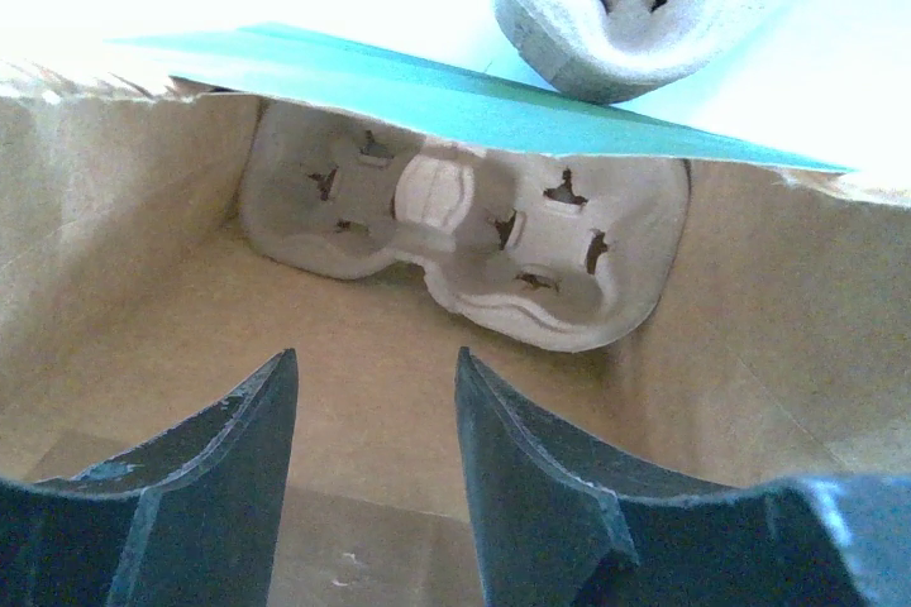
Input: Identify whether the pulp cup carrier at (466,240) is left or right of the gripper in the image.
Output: right
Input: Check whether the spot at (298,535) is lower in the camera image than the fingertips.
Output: yes
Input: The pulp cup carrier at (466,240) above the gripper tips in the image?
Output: yes
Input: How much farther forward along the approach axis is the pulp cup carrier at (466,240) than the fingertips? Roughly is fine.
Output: 0.12 metres
